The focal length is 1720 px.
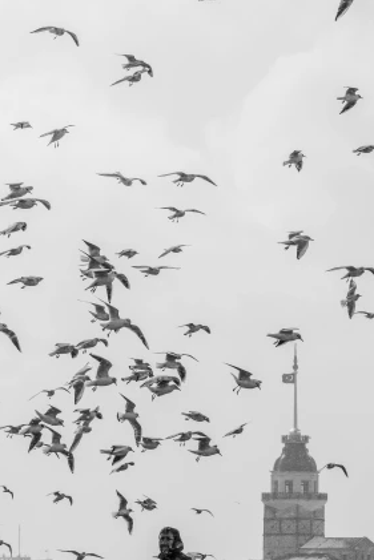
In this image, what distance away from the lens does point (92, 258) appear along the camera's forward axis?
28.1 meters

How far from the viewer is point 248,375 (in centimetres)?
3028

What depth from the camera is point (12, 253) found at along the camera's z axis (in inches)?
1040

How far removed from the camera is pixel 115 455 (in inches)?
1359
